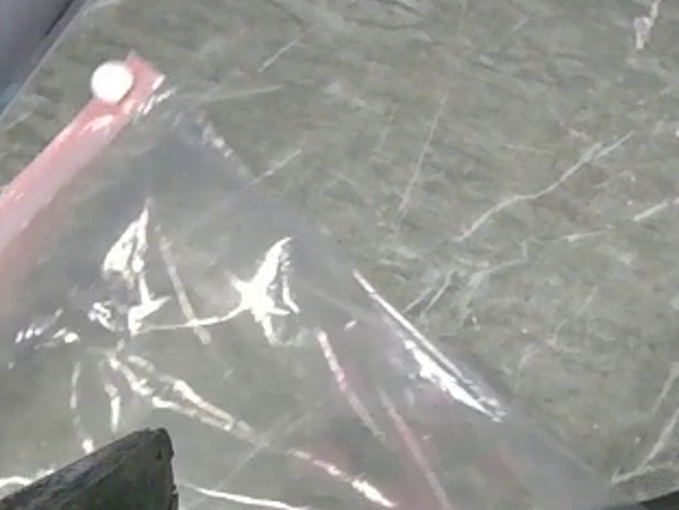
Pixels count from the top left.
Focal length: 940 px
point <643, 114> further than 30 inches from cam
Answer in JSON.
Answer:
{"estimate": false}
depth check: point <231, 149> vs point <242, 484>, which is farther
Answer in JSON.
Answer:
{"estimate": "point <231, 149>"}
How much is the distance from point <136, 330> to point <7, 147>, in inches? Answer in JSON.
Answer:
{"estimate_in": 4.4}
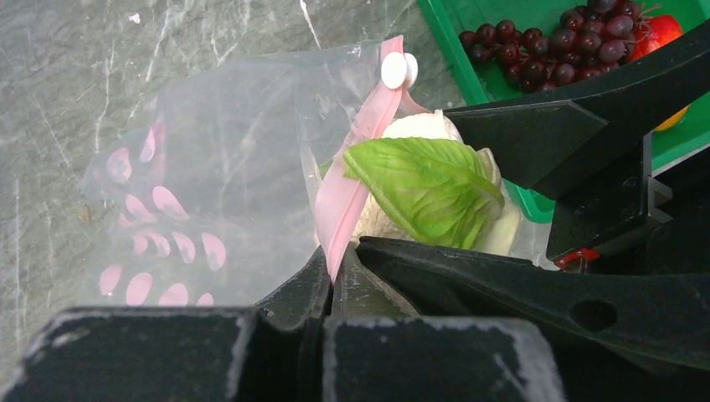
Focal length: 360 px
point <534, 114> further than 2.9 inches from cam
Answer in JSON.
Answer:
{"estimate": true}
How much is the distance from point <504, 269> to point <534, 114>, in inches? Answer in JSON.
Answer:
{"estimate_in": 3.2}
